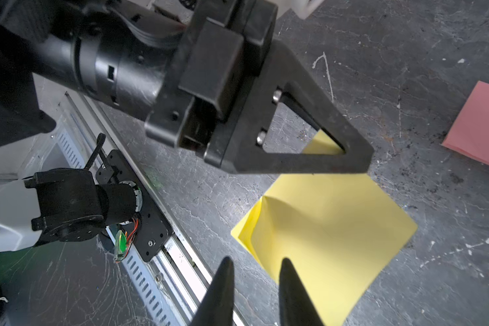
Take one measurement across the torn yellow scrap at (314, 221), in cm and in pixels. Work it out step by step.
Actual size ≈ 7.4 cm
Endpoints: (274, 183), (374, 278)
Size in the image = √((374 − 274)² + (278 − 183)²) = 138 px
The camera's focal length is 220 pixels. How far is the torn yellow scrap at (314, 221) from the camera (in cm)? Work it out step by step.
Depth = focal length × actual size / size in the image = 220 × 7.4 / 138 = 11.8 cm
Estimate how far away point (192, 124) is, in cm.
9.2
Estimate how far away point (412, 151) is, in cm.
26.2
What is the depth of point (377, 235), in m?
0.127
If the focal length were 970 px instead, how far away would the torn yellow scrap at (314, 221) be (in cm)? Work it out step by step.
Depth = focal length × actual size / size in the image = 970 × 7.4 / 138 = 52.0 cm
